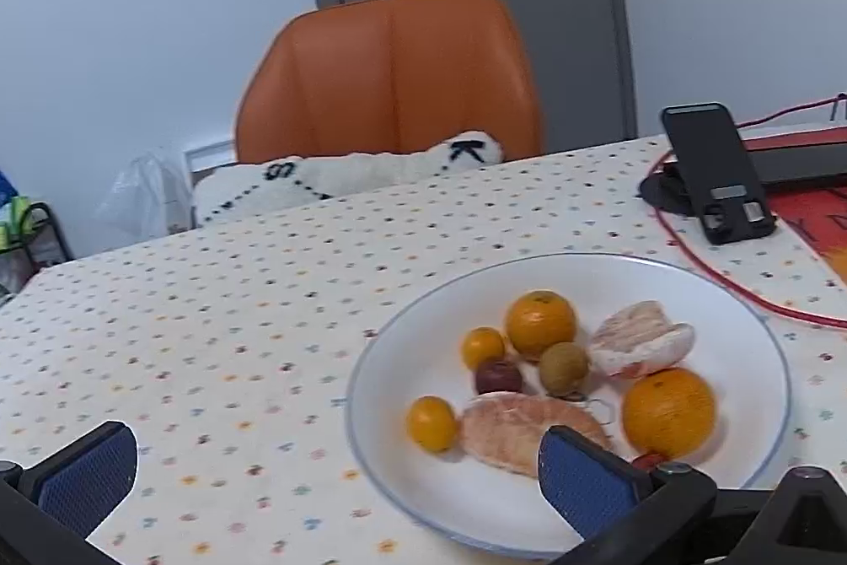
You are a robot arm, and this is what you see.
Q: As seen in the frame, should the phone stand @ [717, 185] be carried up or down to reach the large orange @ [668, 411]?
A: down
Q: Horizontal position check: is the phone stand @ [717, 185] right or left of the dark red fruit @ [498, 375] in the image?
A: right
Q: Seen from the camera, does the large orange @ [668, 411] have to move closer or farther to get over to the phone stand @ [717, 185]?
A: farther
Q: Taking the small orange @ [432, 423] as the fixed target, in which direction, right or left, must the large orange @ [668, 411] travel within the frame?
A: left
